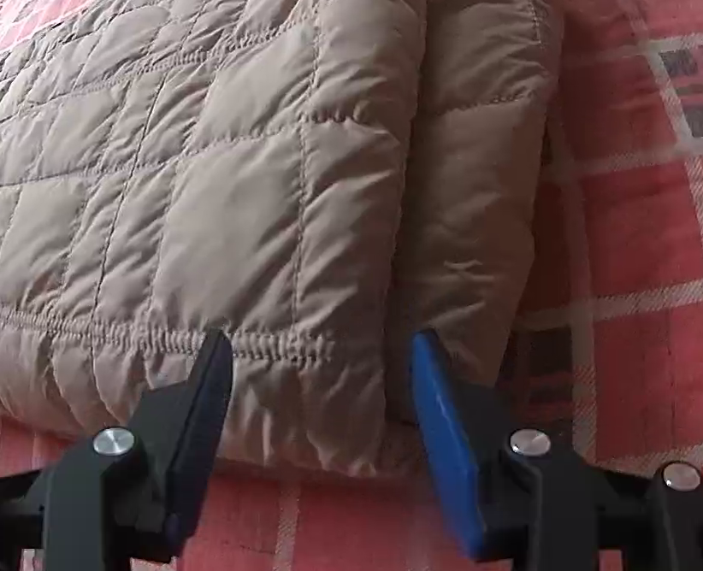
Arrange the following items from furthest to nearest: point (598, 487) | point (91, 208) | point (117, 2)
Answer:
point (117, 2), point (91, 208), point (598, 487)

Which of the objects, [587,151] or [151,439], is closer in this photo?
[151,439]

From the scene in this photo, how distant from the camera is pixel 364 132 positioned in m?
0.132

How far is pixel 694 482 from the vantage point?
2.69 inches

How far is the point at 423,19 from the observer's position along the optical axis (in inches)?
6.14

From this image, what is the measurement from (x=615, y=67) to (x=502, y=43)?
5.6 cm

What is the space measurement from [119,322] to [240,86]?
0.085 metres

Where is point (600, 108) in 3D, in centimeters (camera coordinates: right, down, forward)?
(9.1, -6.1, 16.7)

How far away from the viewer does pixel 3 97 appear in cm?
26.4

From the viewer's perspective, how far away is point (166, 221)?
0.151 m

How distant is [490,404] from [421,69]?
108 mm

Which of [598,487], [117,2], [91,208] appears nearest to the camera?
[598,487]

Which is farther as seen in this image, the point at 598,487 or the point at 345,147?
the point at 345,147

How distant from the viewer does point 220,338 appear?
0.110 m

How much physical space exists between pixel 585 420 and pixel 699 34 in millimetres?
151

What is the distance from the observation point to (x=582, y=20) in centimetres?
17.9

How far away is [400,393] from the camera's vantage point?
129 mm

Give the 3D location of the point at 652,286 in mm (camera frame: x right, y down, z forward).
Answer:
(92, 3, 143)

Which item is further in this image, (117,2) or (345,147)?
(117,2)

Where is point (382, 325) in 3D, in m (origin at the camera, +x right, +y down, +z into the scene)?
(0.008, 0.010, 0.128)

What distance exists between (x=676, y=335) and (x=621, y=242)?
3.5cm

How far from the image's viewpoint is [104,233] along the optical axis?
0.162 metres

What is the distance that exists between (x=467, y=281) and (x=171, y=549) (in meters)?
0.095
